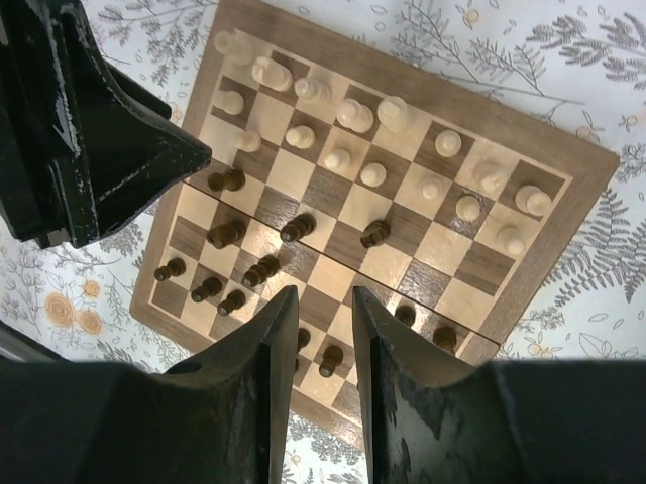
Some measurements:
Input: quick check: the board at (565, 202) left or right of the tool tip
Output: right
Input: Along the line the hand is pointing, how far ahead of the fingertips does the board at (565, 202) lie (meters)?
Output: 0.101 meters
